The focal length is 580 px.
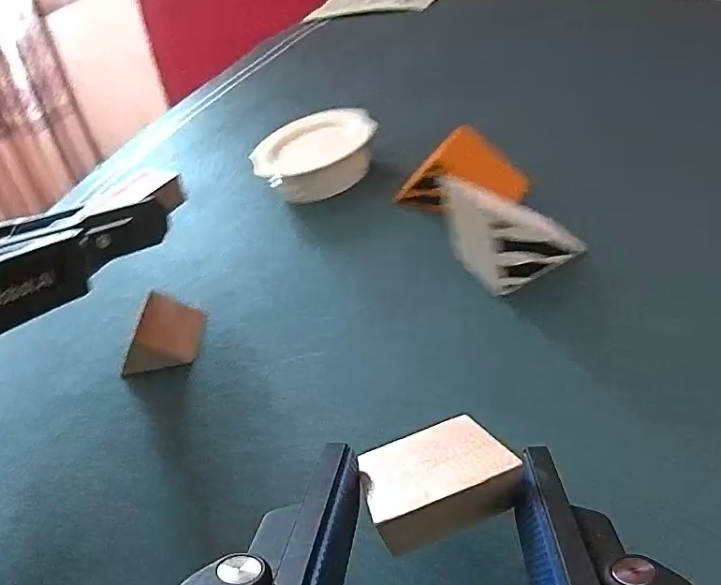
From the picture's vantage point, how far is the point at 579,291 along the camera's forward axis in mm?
199

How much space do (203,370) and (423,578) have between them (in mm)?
123

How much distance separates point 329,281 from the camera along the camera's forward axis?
0.795 ft

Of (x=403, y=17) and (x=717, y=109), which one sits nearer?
(x=717, y=109)

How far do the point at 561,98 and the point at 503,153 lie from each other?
0.069 meters

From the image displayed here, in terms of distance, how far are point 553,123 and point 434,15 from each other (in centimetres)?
25.5

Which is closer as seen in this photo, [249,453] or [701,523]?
[701,523]

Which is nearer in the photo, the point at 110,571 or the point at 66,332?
the point at 110,571

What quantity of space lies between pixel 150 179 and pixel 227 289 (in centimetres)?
6.1

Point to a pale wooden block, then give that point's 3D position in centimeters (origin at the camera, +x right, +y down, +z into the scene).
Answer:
[443, 482], at (1.5, 3.6, 10.6)

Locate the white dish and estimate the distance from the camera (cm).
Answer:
(319, 153), 28.7 cm

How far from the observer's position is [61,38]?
1.587 m

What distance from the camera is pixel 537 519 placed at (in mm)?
88

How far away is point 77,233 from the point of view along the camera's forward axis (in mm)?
156

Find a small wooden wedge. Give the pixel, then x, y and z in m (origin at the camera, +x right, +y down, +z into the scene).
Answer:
(165, 336), at (-0.081, 0.018, 0.231)

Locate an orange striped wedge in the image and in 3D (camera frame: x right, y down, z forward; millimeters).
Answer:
[474, 163], at (49, -57, 246)

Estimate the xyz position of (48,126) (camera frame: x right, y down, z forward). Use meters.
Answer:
(-1.071, -0.558, 1.701)

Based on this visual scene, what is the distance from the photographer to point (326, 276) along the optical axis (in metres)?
0.245

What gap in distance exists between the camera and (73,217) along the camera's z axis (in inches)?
7.81

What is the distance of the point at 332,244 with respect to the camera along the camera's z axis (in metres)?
0.261

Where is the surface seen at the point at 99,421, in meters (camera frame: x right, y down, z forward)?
(-0.109, 0.052, 0.219)
